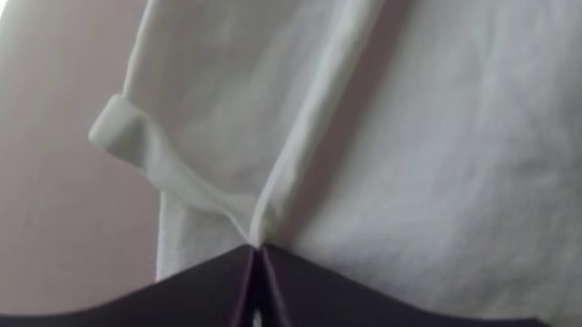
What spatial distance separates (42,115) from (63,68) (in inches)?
1.24

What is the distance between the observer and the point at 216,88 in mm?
140

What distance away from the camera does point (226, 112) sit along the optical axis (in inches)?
5.43

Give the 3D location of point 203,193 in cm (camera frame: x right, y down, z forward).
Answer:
(-2.7, 0.9, 12.9)

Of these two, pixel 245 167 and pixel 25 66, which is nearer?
pixel 245 167

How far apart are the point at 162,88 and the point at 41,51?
0.159 m

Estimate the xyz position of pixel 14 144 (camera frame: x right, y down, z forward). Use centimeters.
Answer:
(-17.9, -1.0, 23.5)

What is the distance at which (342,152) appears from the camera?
0.118m

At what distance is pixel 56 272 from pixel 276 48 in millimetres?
166

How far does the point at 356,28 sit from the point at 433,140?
39 millimetres

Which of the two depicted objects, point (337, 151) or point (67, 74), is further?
point (67, 74)

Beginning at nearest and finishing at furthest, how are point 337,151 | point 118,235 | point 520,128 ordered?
point 520,128 < point 337,151 < point 118,235

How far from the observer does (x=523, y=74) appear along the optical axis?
9.2cm

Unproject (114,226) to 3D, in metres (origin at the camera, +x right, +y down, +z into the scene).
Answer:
(-0.081, 0.030, 0.184)

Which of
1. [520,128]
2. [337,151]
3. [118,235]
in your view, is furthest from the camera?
[118,235]

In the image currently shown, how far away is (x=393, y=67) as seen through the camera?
114 mm

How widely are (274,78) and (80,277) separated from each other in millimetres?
141

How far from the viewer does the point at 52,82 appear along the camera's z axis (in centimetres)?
22.5

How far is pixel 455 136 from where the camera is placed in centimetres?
10.2

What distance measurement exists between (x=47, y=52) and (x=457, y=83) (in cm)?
24.3

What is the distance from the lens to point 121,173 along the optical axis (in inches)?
7.35

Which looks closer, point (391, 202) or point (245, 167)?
point (391, 202)

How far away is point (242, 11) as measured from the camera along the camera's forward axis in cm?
13.8
